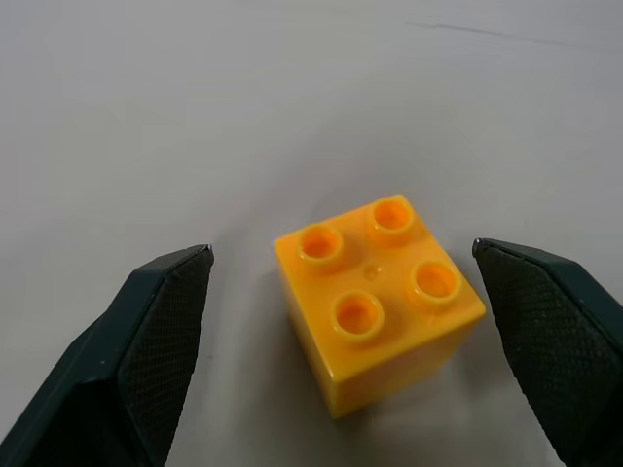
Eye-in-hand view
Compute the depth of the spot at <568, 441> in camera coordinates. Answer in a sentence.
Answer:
It's roughly 6.4 cm from the lens.
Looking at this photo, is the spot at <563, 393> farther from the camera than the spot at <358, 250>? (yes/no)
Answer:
No.
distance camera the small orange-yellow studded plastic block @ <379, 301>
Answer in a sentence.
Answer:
It's 7.7 cm away.
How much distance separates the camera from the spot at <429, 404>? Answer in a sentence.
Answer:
The depth is 9.4 cm.
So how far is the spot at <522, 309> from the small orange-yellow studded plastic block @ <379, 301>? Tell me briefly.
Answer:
3.0 cm or so.
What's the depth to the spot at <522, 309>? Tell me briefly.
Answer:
Maybe 7.8 cm.
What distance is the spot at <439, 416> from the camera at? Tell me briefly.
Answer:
Estimated at 9.2 cm.
